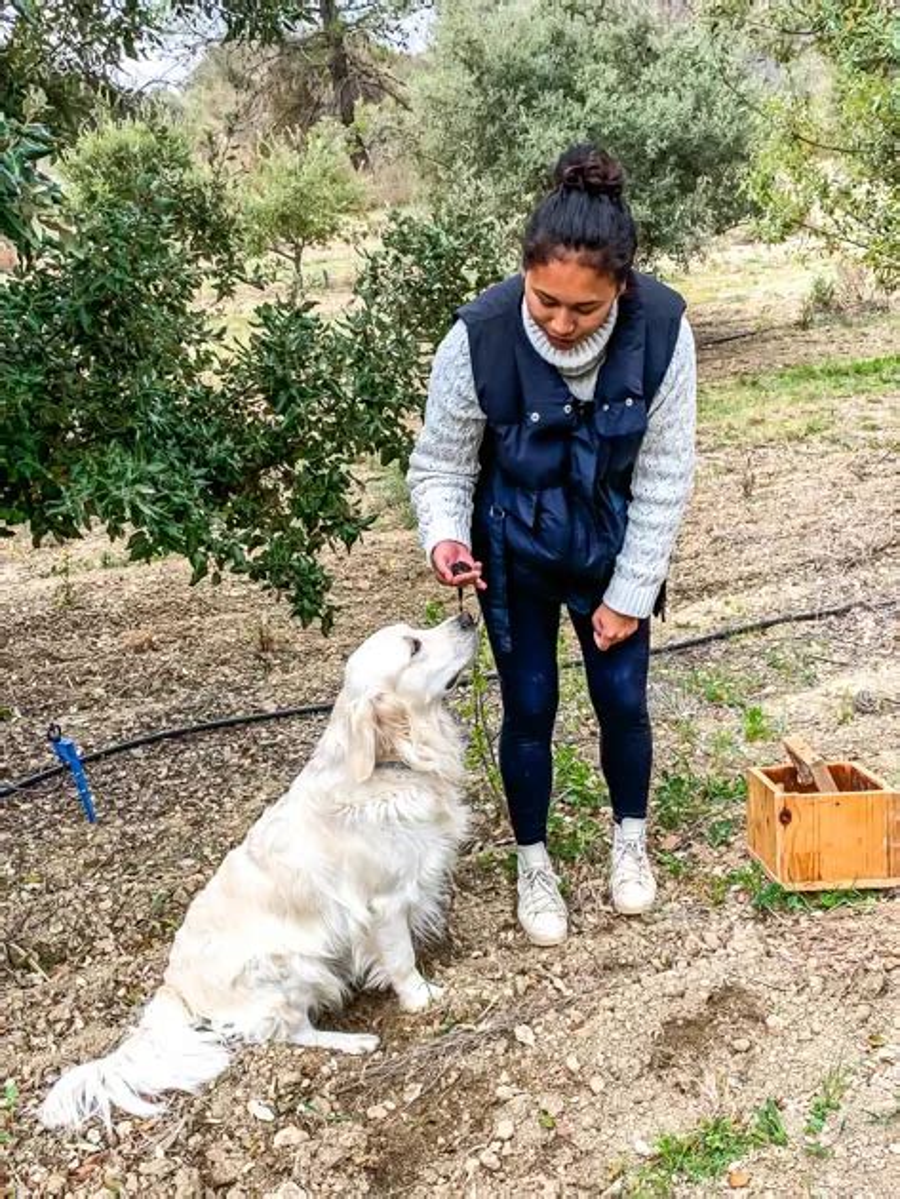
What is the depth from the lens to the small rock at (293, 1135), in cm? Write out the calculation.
Edge pixels: (273, 1140), (308, 1135)
Physical size across the view: about 8.1 cm
Size in the image = sqrt((308 - 273)^2 + (1140 - 1135)^2) = 35 px
Focal length: about 1190 px
Distance from the camera = focal length * physical size / size in the image = 1190 * 8.1 / 35 = 275.4 cm
